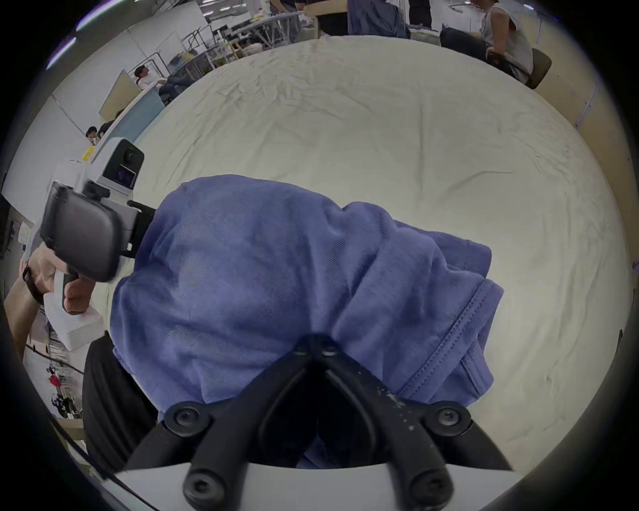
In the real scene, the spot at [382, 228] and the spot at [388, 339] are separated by 0.059 m, point to point.
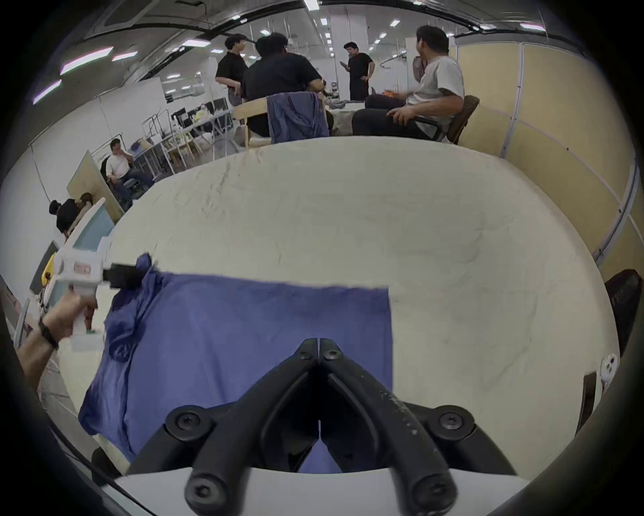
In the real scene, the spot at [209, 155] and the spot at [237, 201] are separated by 3.733 m, point to point.
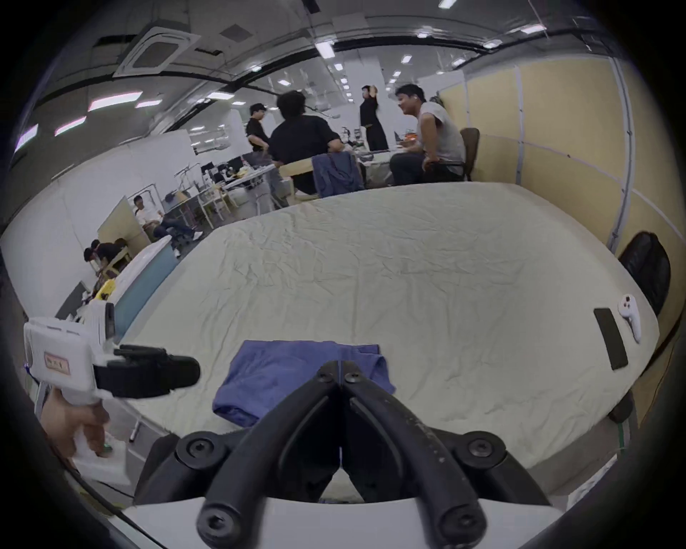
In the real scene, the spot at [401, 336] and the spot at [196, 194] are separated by 3.989 m, point to point.
